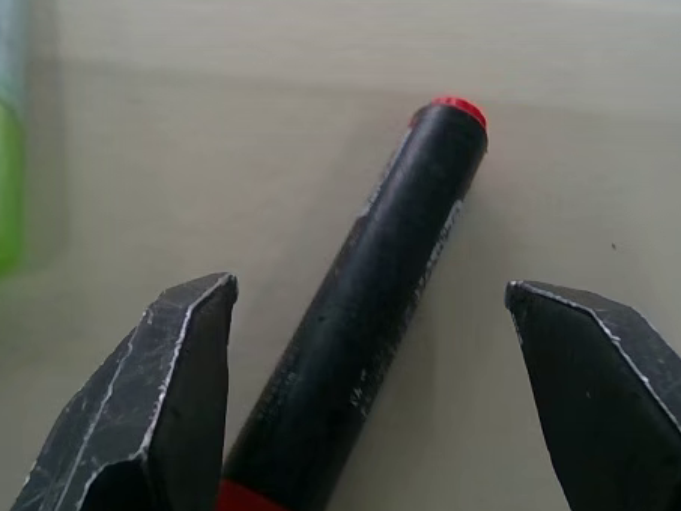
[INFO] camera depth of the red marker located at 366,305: 113 mm
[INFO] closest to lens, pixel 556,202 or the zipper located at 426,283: Zipper not found
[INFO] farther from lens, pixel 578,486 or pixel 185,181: Pixel 185,181
